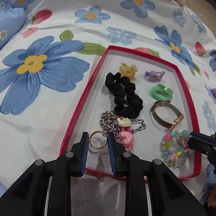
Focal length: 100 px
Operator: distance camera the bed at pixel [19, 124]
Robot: 107 mm, roughly.
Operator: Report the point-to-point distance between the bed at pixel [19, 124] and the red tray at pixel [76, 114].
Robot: I get 91 mm.
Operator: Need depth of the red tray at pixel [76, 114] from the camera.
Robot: 127 mm or so.
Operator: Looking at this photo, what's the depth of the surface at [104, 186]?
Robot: 93 mm.
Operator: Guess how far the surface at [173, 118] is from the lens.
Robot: Maybe 170 mm.
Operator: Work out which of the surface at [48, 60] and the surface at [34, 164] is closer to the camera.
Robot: The surface at [34, 164] is closer to the camera.
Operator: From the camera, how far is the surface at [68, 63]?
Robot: The surface at [68, 63] sits about 193 mm away.
